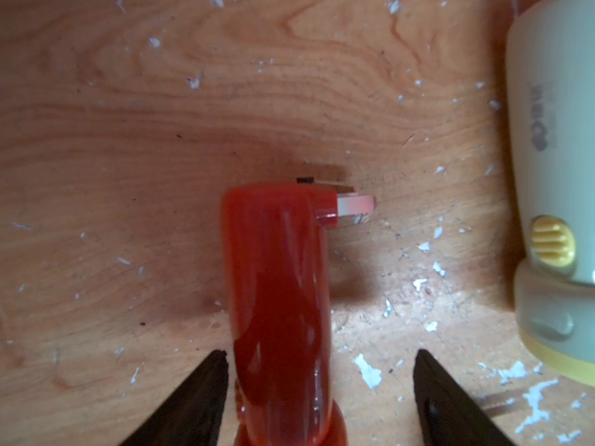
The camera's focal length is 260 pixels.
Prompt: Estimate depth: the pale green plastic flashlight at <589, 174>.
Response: about 7.5 centimetres

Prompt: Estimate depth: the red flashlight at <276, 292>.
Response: about 7.8 centimetres

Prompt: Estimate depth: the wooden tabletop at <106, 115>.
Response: about 10.0 centimetres

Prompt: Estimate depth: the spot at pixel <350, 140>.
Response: about 10.1 centimetres

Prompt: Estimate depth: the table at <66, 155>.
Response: about 10.4 centimetres

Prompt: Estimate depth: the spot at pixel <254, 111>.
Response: about 9.9 centimetres

